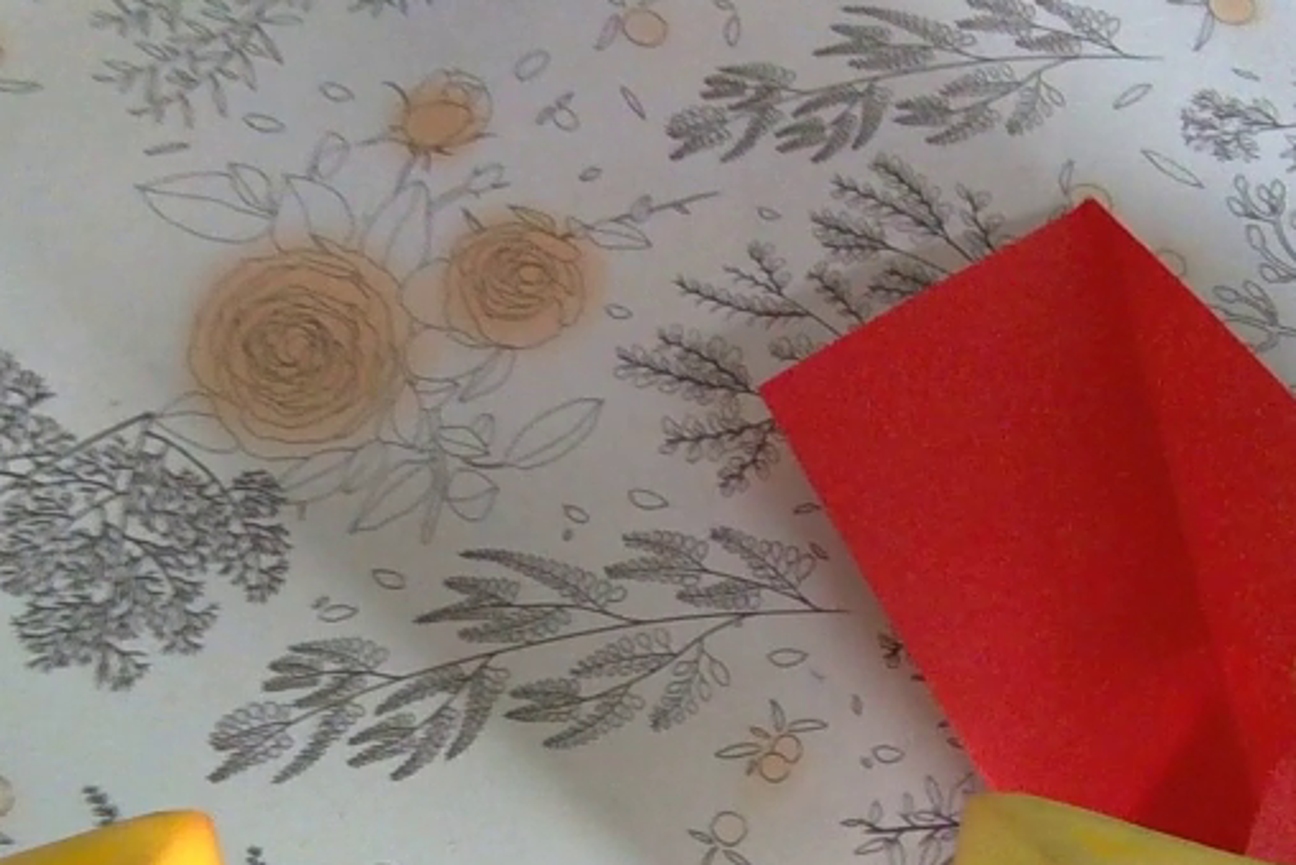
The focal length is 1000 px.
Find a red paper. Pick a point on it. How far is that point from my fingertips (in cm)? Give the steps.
Where the fingertips would meet: at (589, 855), depth ≈ 9.4 cm
Red paper: at (1103, 526), depth ≈ 17.7 cm
Forward = object depth - fingertip depth = 17.7 - 9.4 = 8.3 cm
Right of the fingertips ≈ 9.4 cm
Down from the fingertips ≈ -2.8 cm
Total distance = √(forward² + right² + down²) = √(8.3² + 9.4² + (-2.8)²) = 12.8 cm
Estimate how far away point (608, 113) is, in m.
0.201
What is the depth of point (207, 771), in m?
0.162
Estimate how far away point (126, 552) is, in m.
0.170
